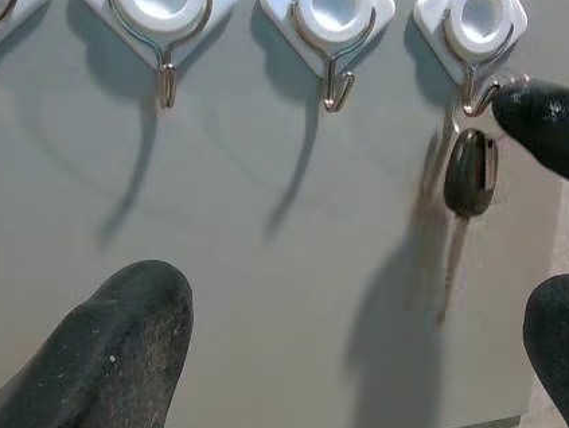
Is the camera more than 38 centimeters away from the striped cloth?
I can't spot any striped cloth.
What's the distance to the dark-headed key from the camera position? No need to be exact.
Around 22 centimeters.
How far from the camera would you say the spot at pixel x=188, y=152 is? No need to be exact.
Around 21 centimeters.
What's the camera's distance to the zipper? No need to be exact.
No zipper in view, so I can't say.
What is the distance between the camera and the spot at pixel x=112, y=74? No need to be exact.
Around 19 centimeters.
